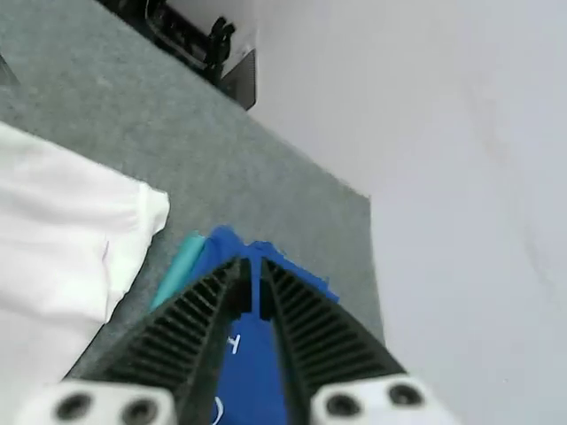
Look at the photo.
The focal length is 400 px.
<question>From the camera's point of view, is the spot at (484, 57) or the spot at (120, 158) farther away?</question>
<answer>It would be the spot at (484, 57).</answer>
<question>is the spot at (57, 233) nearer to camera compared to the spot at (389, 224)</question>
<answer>Yes</answer>
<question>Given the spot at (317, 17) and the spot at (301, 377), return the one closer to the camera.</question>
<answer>The spot at (301, 377) is in front.</answer>
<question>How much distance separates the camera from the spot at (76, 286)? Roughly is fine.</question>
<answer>About 318 millimetres.</answer>
